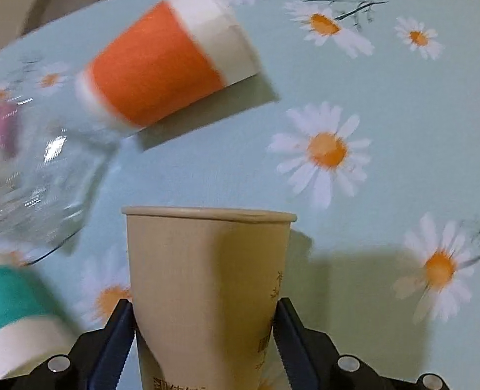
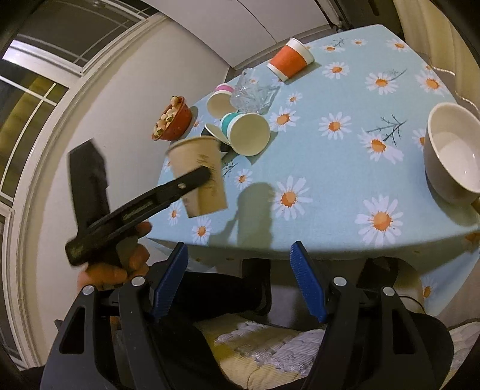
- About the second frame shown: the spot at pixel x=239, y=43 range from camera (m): 1.17
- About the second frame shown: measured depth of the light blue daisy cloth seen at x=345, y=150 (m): 0.22
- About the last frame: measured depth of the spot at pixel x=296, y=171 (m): 0.26
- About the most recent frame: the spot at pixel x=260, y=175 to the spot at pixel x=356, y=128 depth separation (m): 0.09
